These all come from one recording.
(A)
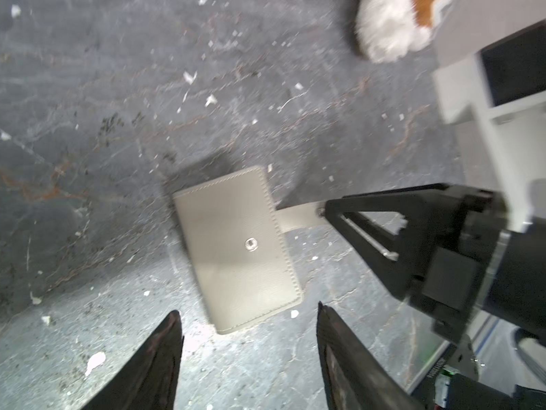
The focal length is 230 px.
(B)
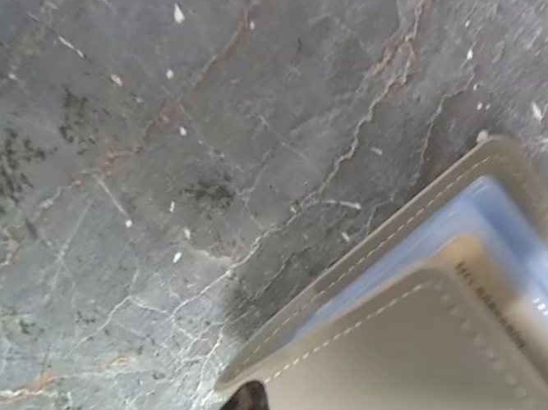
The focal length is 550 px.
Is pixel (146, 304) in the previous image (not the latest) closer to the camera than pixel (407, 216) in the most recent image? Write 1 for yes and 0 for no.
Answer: 0
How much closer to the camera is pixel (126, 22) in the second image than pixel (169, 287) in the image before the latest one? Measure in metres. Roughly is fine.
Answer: 0.03
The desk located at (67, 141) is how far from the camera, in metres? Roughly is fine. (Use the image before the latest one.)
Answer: 0.14
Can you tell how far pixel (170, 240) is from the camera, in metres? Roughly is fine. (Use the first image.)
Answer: 0.17
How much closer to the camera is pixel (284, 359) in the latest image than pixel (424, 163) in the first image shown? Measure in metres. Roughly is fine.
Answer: 0.28
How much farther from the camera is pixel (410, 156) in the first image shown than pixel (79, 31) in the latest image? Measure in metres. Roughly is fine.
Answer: 0.24
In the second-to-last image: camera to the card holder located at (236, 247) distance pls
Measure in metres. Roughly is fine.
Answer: 0.17
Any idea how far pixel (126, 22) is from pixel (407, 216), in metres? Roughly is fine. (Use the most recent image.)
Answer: 0.08
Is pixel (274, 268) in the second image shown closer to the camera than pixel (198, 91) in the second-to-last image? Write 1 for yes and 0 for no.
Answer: 1
